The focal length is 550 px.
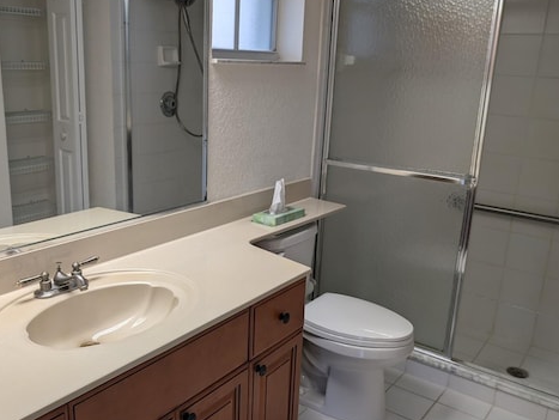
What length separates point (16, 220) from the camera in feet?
4.74

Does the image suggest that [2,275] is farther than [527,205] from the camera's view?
No

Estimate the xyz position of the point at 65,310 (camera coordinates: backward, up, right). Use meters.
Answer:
(-1.41, -0.26, -0.56)

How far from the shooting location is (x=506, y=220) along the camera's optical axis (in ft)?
9.43

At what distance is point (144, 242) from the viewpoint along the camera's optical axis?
5.88ft

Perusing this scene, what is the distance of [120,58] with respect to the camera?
1.67 m

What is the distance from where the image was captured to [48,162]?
149 centimetres

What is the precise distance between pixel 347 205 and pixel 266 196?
563 millimetres

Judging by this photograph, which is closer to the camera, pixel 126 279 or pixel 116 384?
pixel 116 384

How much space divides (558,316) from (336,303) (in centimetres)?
131

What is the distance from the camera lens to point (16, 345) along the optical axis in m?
1.17

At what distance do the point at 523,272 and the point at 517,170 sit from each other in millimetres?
528

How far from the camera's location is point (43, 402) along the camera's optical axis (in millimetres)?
974

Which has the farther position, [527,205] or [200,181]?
[527,205]

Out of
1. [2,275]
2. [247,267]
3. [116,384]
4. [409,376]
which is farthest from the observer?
[409,376]

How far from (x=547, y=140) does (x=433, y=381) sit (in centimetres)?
129

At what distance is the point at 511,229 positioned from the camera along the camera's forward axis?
2.87 meters

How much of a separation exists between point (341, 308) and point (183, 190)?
0.82 metres

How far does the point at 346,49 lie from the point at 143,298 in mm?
1620

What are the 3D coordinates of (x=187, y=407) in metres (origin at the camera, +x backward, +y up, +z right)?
(-1.34, -0.49, -0.23)

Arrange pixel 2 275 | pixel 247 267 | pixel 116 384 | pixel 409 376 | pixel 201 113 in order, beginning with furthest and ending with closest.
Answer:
pixel 409 376 > pixel 201 113 > pixel 247 267 > pixel 2 275 > pixel 116 384

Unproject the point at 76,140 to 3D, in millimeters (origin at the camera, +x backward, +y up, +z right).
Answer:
(-1564, 200, -586)

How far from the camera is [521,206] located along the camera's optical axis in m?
2.83
